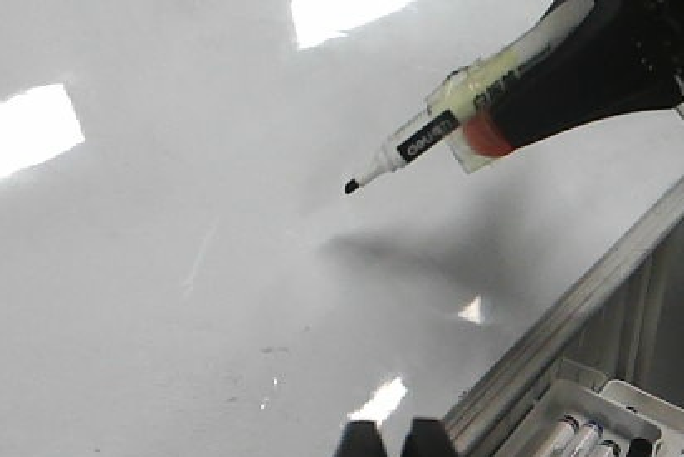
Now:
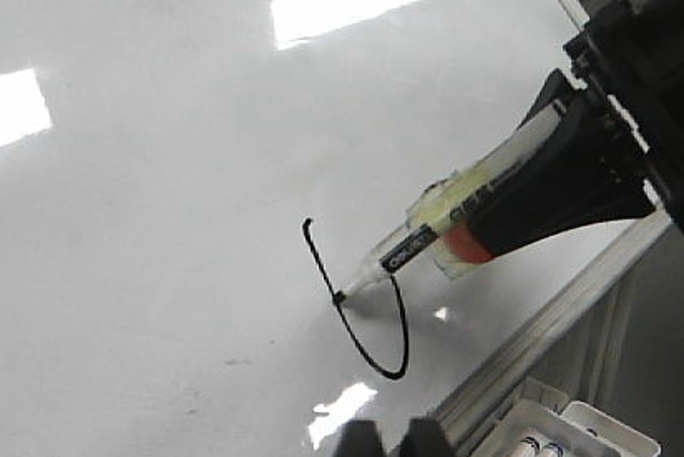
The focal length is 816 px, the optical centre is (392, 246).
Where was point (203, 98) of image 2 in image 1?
[227, 94]
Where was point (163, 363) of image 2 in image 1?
[202, 353]
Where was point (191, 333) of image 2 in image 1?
[228, 323]
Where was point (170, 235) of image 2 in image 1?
[202, 229]
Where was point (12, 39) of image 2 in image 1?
[41, 46]
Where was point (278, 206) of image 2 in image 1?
[304, 192]
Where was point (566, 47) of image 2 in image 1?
moved
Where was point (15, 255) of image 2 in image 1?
[55, 255]
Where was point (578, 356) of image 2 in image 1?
[613, 334]
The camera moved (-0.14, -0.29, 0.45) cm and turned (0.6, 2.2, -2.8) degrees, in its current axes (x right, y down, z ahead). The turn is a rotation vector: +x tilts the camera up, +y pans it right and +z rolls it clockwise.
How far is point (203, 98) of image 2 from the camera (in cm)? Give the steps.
Match in image 1: (227, 94)
Lens distortion: small
With the camera's turn undone = (227, 94) rotated by (-0.6, -2.2, 2.8) degrees = (202, 93)
Parallax in y = 93 - 98 = -5 px, too small to triangulate
Depth by eye: about 37.3 cm
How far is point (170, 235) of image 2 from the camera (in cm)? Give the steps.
Match in image 1: (202, 229)
Lens distortion: small
With the camera's turn undone = (202, 229) rotated by (-0.6, -2.2, 2.8) degrees = (170, 227)
Parallax in y = 227 - 235 = -8 px, too small to triangulate
Depth by eye: about 33.3 cm
